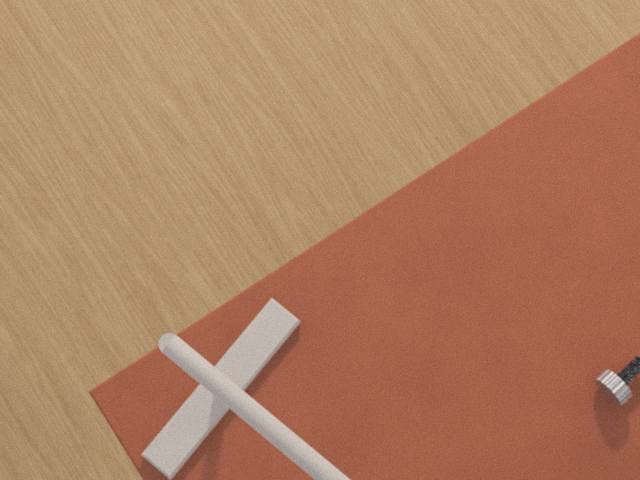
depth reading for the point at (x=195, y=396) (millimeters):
869
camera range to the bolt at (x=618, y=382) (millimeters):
856
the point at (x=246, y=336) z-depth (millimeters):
878
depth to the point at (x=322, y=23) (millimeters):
1607
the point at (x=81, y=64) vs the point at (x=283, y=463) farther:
point at (x=81, y=64)
